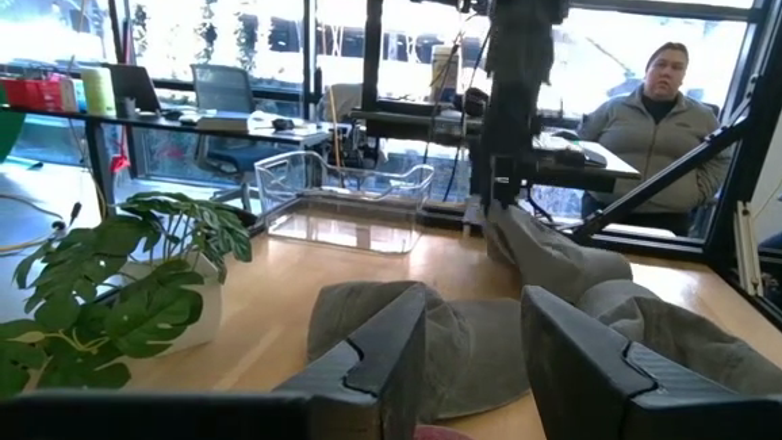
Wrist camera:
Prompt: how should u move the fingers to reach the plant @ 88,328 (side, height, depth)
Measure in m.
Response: left by 0.262 m, then down by 0.117 m, then forward by 0.172 m

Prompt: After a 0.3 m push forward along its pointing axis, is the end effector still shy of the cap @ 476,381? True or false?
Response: false

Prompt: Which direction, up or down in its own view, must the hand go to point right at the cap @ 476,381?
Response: down

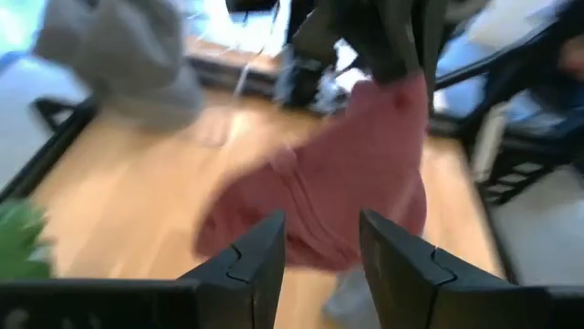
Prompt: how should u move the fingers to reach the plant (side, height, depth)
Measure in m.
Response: left by 0.245 m, then down by 0.108 m, then forward by 0.114 m

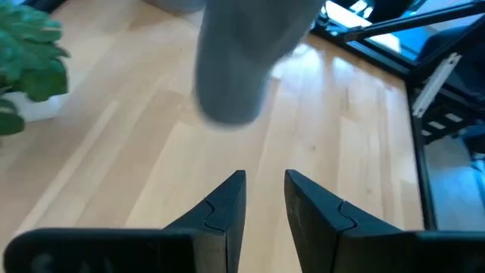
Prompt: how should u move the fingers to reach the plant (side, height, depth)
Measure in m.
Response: left by 0.202 m, then up by 0.040 m, then forward by 0.130 m

